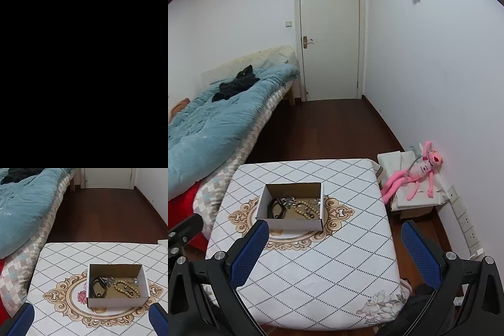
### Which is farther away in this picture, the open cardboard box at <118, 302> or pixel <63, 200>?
pixel <63, 200>

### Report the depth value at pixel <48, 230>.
73.4 cm

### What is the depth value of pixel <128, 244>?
58.8 cm

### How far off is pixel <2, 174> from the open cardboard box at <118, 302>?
195.7 cm

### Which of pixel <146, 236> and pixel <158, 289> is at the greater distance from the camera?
pixel <146, 236>

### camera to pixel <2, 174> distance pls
139.9 cm

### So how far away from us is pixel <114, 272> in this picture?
45.3 cm

